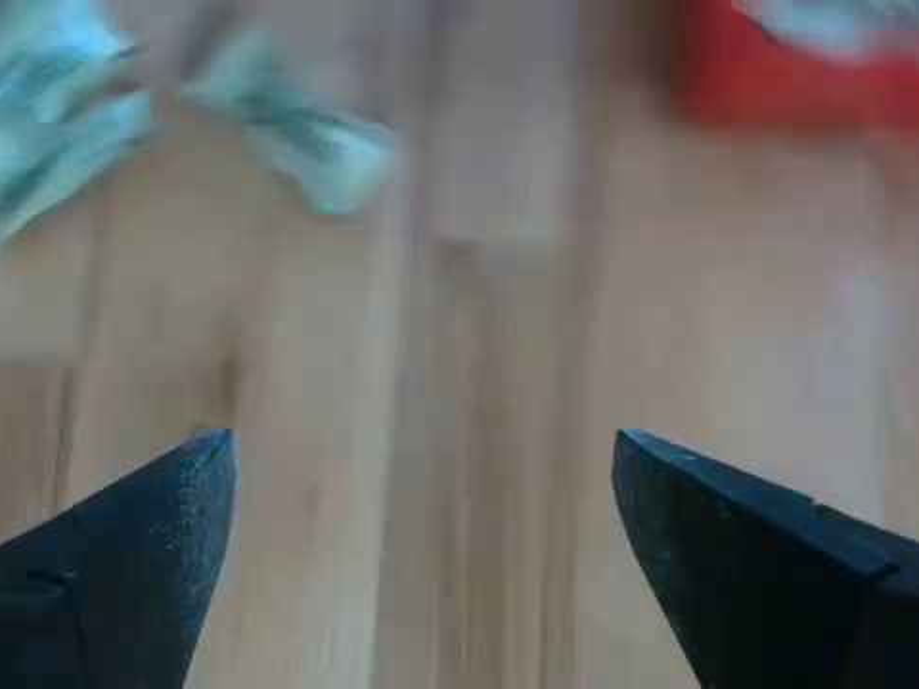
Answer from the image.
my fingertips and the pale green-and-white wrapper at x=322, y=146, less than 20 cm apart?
yes

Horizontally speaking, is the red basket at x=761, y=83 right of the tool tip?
yes

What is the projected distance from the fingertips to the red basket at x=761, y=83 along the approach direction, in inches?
approximately 2.9 in

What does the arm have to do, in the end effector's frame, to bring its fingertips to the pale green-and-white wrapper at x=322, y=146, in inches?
left by 1.0 in, up by 1.9 in, forward by 3.6 in

